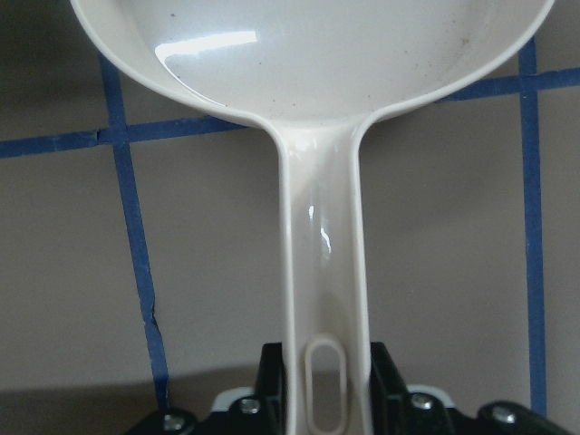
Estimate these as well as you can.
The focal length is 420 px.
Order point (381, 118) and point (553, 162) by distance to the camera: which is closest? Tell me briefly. Between point (381, 118) and point (553, 162), the one closer to the camera is point (381, 118).
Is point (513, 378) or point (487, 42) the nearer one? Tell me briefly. Of point (513, 378) and point (487, 42), the shallower in depth is point (487, 42).
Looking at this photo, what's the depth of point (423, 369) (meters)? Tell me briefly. Point (423, 369) is at a depth of 0.262 m.
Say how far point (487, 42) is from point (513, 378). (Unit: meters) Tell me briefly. Point (487, 42) and point (513, 378) are 0.199 m apart.
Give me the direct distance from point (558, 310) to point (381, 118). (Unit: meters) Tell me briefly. From point (558, 310) to point (381, 118) it is 0.181 m.
